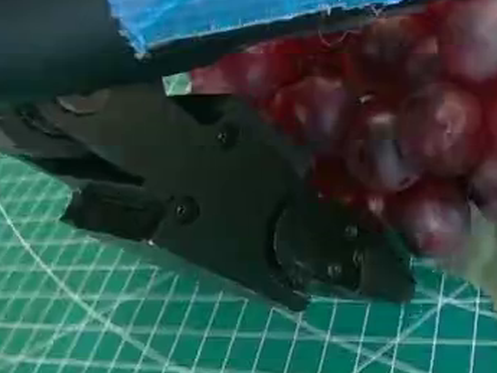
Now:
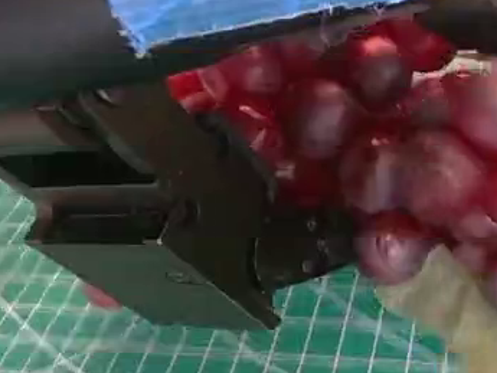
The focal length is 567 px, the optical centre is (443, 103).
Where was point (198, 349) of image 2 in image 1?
[237, 299]
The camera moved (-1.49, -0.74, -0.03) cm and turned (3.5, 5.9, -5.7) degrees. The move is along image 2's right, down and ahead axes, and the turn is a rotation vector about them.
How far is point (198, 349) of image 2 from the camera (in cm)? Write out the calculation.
Match in image 1: (237, 299)
Lens distortion: small
Corrected for the turn = (237, 299) rotated by (-3.5, -5.9, 5.7) degrees = (140, 323)
Disparity in x = 140 - 198 = -58 px
Pixels from centre = 140 - 443 = -303 px
Depth = (focal length * move right - pixels from centre * move ahead) / disparity = (567 * (-1.49) - (-303) * (-0.03)) / (-58) = (-844.83 - 9.09) / (-58) = -853.92 / (-58) = 14.7 cm
